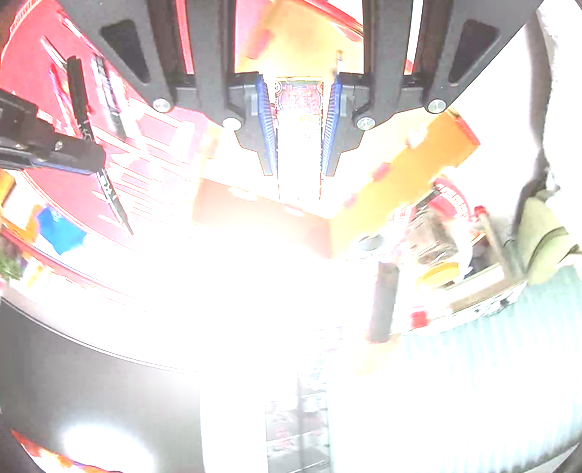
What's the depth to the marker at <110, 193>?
approx. 122 mm

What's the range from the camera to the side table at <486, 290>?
approx. 882 mm

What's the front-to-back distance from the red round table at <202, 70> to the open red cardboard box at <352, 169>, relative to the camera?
approx. 280 mm

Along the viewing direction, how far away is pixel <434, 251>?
approx. 455 mm

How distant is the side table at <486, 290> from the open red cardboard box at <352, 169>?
approx. 1129 mm

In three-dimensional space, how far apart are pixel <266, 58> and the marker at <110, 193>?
approx. 199 mm

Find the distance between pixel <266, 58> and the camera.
approx. 196 mm

